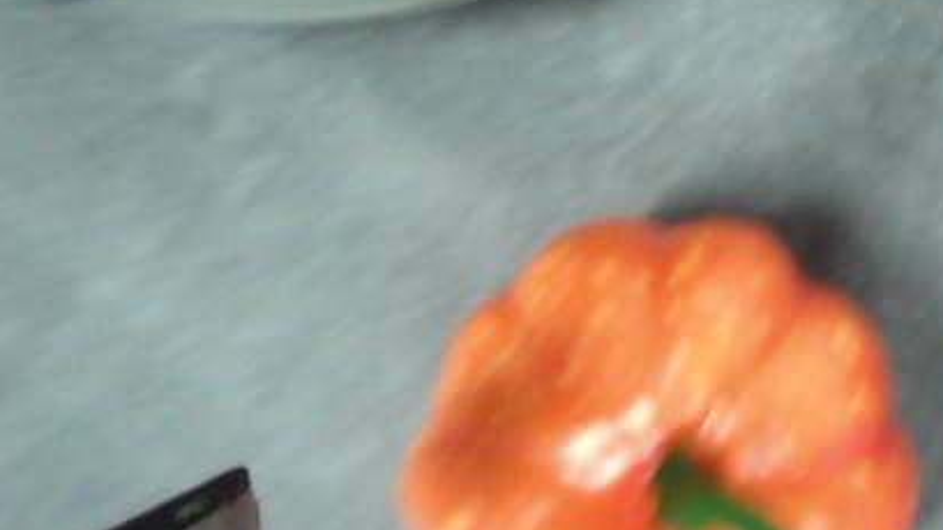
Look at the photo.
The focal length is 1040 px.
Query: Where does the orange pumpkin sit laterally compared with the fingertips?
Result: 6 mm to the right.
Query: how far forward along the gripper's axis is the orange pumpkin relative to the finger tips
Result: 21 mm.
